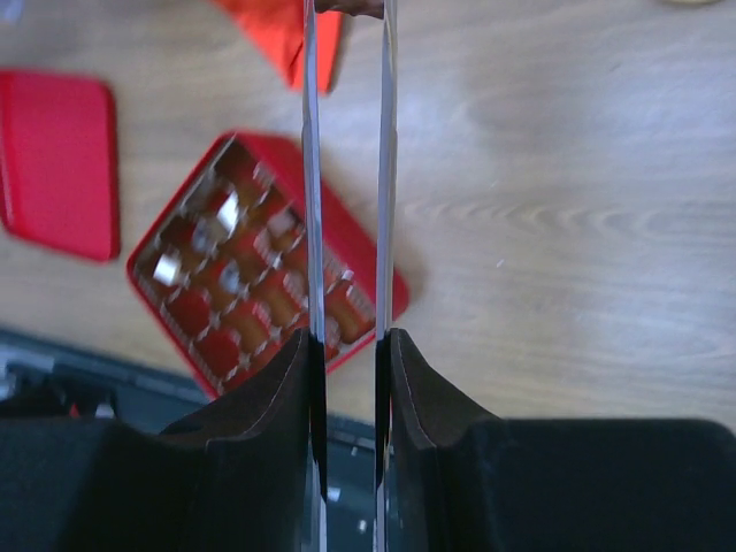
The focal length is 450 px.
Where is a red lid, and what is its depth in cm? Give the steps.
Location: (58, 120)
Edge pixels: (59, 76), (59, 248)
Size in the image = 248 - 76 = 172 px
Physical size ~ 18.3 cm
Distance = focal length * physical size / size in the image = 450 * 18.3 / 172 = 47.9 cm
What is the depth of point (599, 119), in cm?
27.8
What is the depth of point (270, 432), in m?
0.074
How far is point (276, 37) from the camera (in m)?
0.332
